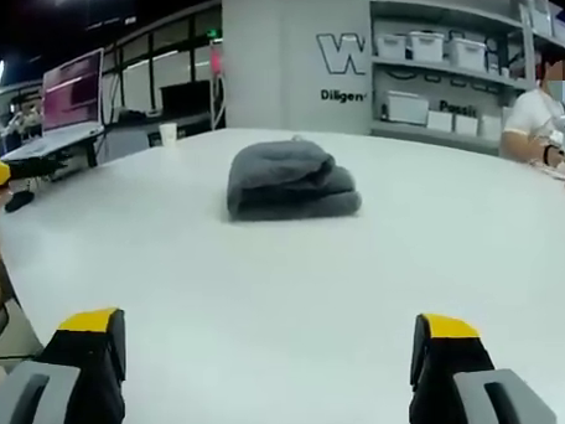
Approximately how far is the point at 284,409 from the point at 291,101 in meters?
2.94

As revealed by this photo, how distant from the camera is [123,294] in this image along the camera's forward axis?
0.23 metres

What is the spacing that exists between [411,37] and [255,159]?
6.700ft

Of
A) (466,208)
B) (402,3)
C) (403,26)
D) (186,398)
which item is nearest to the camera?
(186,398)

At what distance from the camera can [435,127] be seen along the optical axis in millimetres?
1924

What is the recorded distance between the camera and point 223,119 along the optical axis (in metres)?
2.94

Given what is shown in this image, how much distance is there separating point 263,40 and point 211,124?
1.18 m

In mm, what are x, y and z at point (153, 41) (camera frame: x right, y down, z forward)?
(-2173, -2915, 3380)

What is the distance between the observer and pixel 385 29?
202.6cm

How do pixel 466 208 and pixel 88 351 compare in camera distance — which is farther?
pixel 466 208

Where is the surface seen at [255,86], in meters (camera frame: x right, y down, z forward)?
(-0.283, -1.420, 2.712)

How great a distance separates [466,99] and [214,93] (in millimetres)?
2778

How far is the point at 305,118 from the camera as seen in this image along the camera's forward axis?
277.4 cm

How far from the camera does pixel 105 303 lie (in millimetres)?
209

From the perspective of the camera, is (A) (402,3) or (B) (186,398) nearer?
(B) (186,398)

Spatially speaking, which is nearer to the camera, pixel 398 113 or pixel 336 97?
pixel 398 113

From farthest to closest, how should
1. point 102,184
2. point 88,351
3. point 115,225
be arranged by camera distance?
point 102,184 > point 115,225 > point 88,351

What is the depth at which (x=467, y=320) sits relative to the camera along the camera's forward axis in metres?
0.19

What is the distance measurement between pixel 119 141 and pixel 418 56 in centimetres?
265.3

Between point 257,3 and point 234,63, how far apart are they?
0.81 m

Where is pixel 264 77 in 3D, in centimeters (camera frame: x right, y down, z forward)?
(-17.9, -149.6, 264.5)

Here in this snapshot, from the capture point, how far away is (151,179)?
56.9 cm

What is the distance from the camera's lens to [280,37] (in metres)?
2.41
